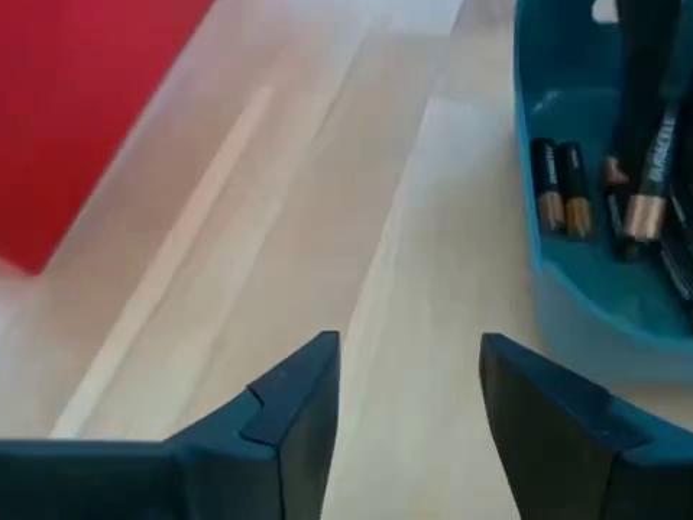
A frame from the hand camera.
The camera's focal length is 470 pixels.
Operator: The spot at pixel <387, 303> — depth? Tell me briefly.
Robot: 0.180 metres or so.
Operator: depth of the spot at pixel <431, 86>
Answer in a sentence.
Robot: It's about 0.233 metres away.
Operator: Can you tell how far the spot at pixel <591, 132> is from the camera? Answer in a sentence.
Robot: The depth is 0.199 metres.
